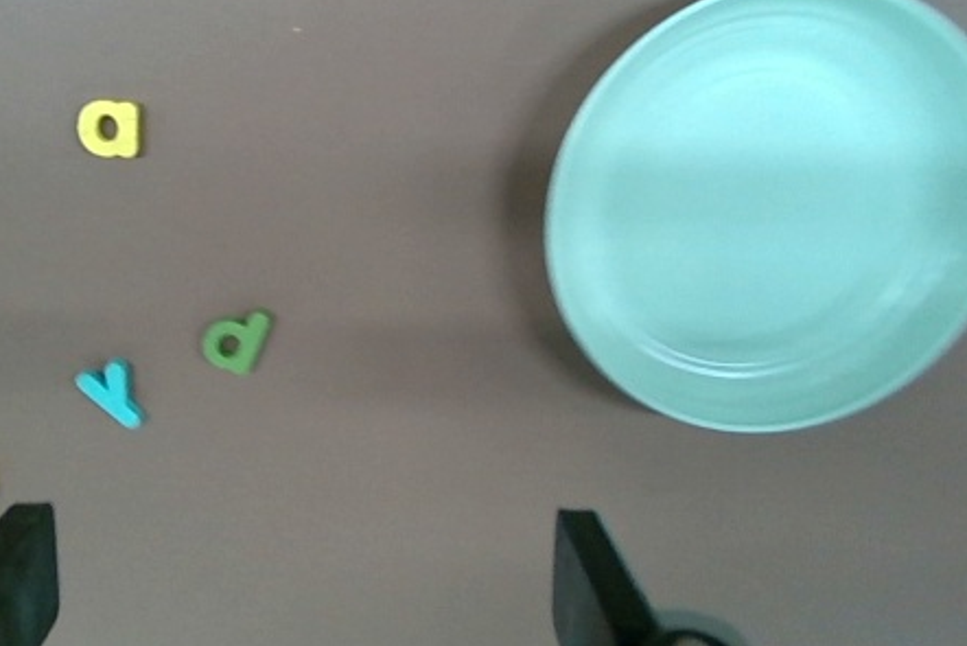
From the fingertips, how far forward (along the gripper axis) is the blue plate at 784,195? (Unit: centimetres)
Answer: approximately 21.7 cm
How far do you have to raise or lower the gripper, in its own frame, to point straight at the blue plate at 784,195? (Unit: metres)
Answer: up 0.046 m
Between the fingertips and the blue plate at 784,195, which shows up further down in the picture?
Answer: the fingertips
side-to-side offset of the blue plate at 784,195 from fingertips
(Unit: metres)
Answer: right 0.198 m
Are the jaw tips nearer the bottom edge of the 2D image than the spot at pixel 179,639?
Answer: no
